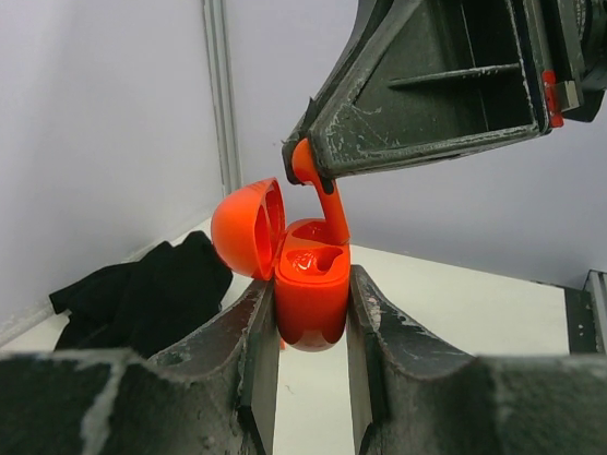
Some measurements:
What's the depth to pixel (39, 11) (meters)? Reply in plain English. Pixel (39, 11) is at a depth of 0.562 meters.
What's the depth to pixel (105, 74) (meters)? Reply in plain English. Pixel (105, 74) is at a depth of 0.665 meters.
What's the depth to pixel (302, 236) (meters)? Reply in plain English. Pixel (302, 236) is at a depth of 0.131 meters.
What's the depth to pixel (451, 284) (meters)? Reply in plain English. Pixel (451, 284) is at a depth of 0.692 meters.
What's the depth to pixel (340, 283) (meters)? Reply in plain English. Pixel (340, 283) is at a depth of 0.111 meters.
What's the depth to pixel (147, 132) (meters)? Reply in plain English. Pixel (147, 132) is at a depth of 0.762 meters.
Is it more than 0.05 meters from the camera to pixel (272, 391)? yes
what is distance between pixel (39, 11) and pixel (451, 284)
Answer in meters. Reply in plain English. Measured point to point, pixel (39, 11) and pixel (451, 284) are 0.713 meters apart.
